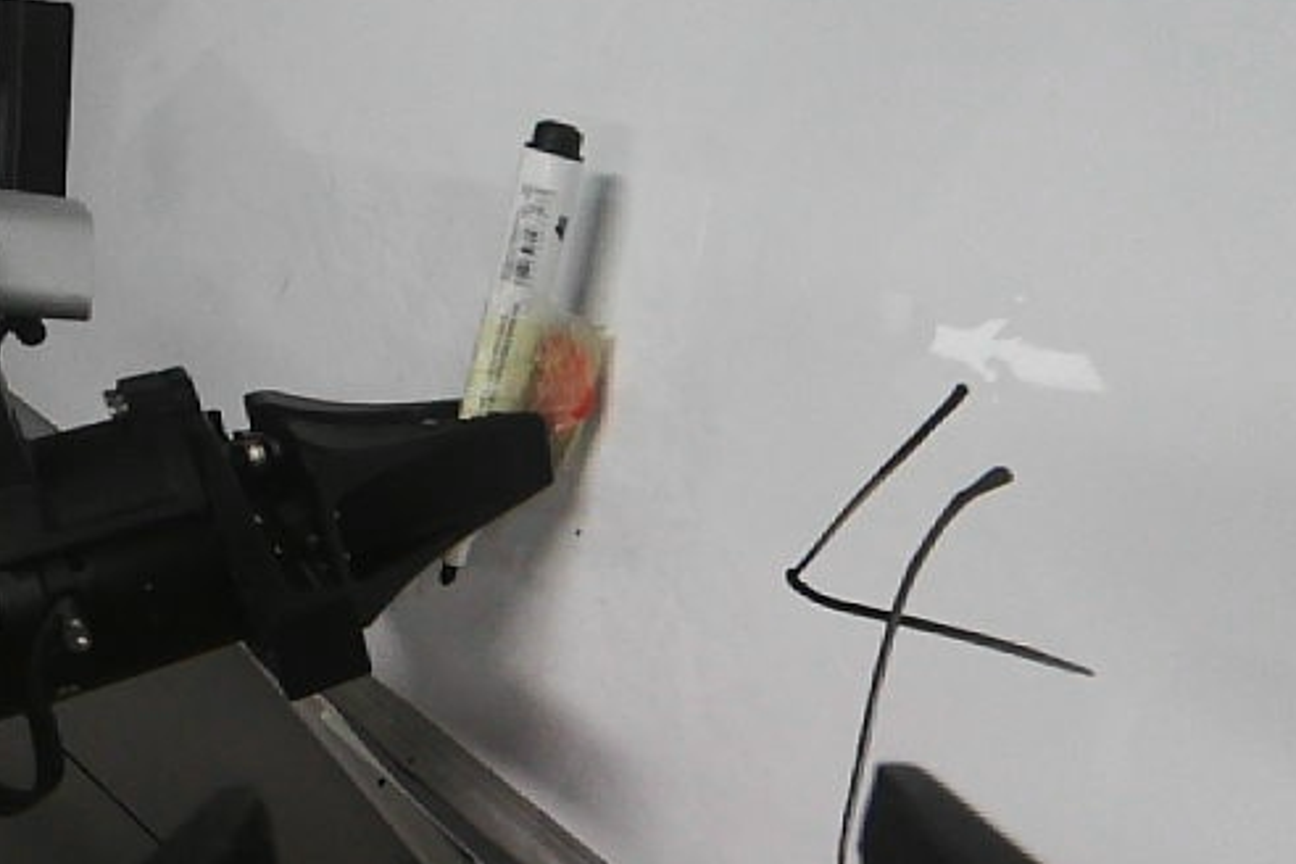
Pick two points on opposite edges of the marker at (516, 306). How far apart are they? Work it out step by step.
True size ≈ 7.6 cm
Edge pixels: (491, 411), (562, 122)
Size in the image = √((562 − 491)² + (411 − 122)²) = 298 px
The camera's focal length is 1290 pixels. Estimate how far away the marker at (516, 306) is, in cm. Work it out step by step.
Depth = focal length × true size / size in the image = 1290 × 7.6 / 298 = 32.9 cm
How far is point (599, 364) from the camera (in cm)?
35.7
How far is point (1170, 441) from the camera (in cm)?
23.4
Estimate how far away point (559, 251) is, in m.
0.335
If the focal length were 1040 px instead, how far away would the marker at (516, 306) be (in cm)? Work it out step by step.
Depth = focal length × true size / size in the image = 1040 × 7.6 / 298 = 26.5 cm
